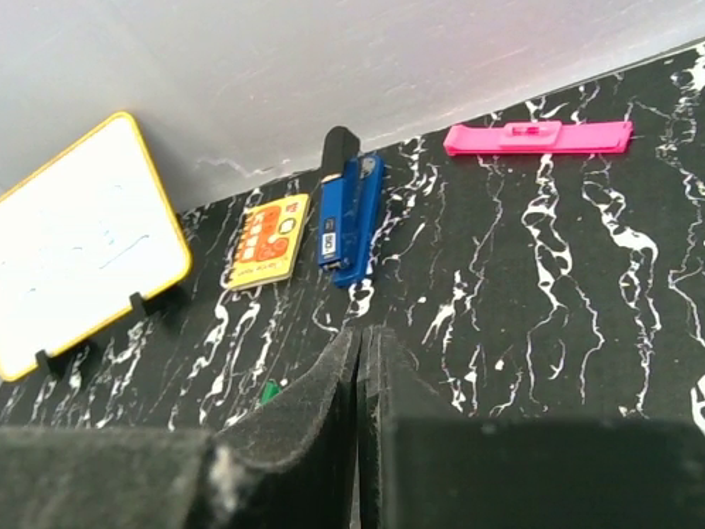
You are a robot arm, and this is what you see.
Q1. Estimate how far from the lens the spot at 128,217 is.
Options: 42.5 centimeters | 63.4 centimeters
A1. 63.4 centimeters

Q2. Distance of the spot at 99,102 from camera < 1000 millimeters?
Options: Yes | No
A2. Yes

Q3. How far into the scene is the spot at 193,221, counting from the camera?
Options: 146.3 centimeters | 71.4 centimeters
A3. 71.4 centimeters

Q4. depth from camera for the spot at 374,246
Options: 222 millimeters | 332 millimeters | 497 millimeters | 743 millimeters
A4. 497 millimeters

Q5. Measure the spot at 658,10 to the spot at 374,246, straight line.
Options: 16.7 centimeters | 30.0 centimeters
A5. 30.0 centimeters

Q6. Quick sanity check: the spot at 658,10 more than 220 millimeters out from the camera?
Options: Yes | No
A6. Yes

